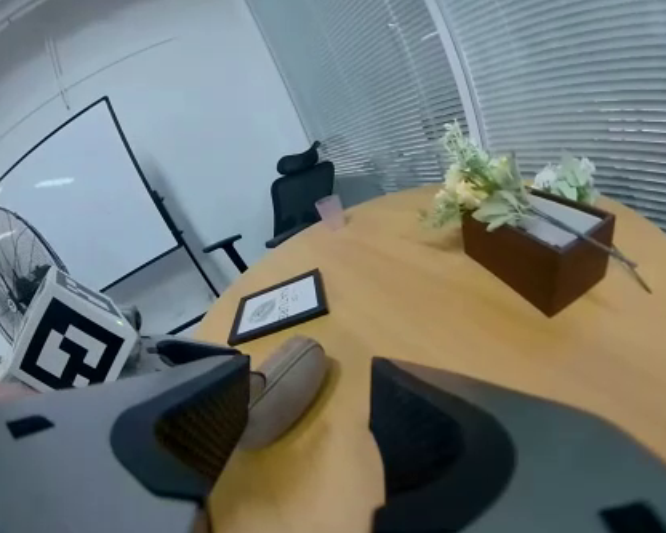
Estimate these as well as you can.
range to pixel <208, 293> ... 158 centimeters
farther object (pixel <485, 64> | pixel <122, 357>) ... Pixel <485, 64>
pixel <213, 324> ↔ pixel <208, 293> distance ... 122 centimeters
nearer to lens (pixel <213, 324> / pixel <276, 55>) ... Pixel <213, 324>
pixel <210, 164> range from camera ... 130 centimeters
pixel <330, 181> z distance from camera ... 119 centimeters
